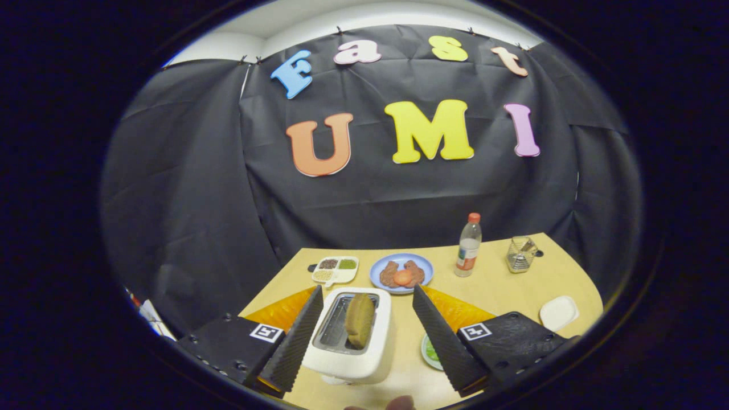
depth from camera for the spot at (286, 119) 29.3 inches
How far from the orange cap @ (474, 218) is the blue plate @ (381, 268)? 14.0 inches
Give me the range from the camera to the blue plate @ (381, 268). 23.6 inches
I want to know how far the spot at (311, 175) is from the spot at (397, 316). 29.0 inches
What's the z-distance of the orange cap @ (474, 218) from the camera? 17.3 inches
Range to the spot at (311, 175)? 32.0 inches
